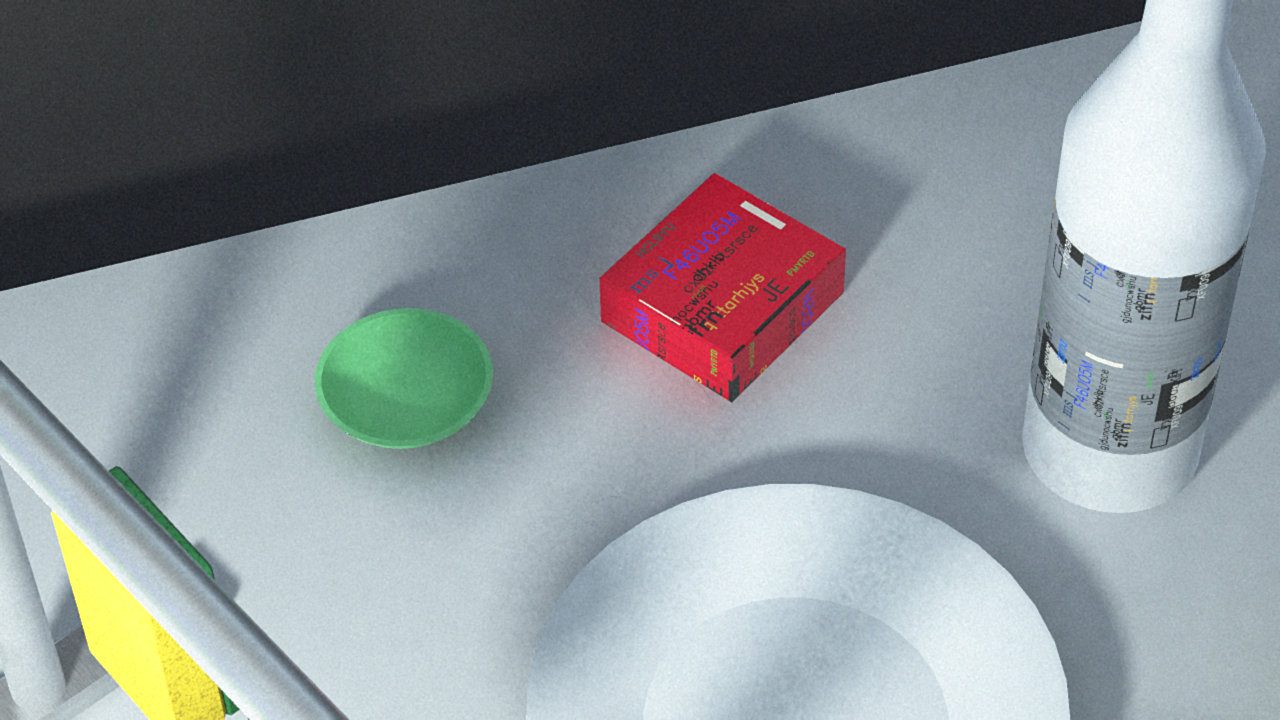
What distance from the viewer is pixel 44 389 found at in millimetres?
1274

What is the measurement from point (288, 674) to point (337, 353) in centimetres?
39.2

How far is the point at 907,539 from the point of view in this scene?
1.194 m

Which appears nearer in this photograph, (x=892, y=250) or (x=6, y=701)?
(x=6, y=701)

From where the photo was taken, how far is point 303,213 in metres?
1.486

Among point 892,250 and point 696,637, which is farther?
point 892,250

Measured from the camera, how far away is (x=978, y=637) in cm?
116.9

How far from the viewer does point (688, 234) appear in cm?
128.5

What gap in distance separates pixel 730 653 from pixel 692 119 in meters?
0.426

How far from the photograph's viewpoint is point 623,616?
3.863ft

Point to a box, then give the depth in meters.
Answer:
[722,286], 1.265 meters

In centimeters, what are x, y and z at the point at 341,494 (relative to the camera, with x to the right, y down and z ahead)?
(-12.7, 5.7, 123.5)

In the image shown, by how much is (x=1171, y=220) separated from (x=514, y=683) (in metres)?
0.322

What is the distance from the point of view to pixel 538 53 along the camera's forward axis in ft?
4.765

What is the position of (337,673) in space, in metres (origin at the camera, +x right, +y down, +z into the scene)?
(-0.123, 0.127, 1.177)

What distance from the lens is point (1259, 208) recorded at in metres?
1.332

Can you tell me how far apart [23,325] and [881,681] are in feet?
1.382

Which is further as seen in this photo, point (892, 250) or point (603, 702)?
point (892, 250)
